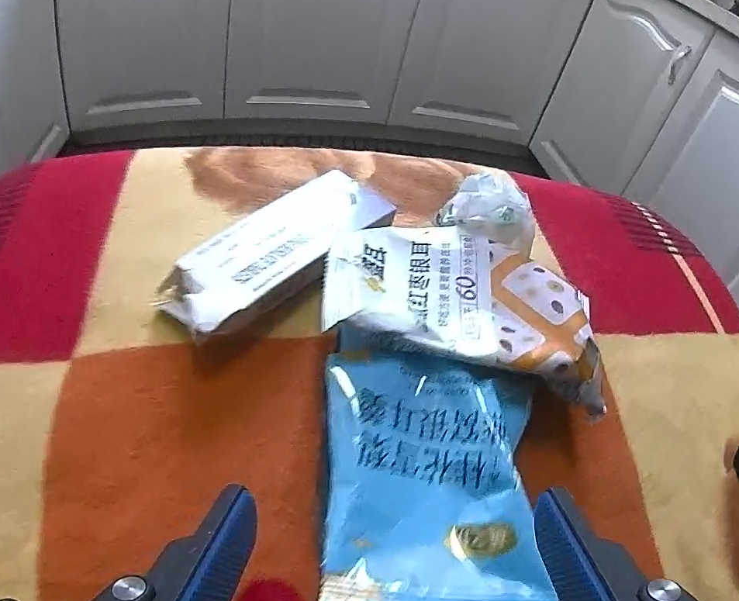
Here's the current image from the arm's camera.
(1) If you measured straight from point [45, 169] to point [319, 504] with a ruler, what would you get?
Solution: Approximately 28.2 centimeters
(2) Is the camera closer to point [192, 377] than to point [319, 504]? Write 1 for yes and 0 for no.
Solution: 0
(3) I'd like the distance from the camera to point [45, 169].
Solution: Approximately 26.2 centimeters
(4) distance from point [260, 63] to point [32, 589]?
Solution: Approximately 124.6 centimeters
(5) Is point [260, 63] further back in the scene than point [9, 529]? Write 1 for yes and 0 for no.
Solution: 1
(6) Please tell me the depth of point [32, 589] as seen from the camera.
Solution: Approximately 11.3 centimeters
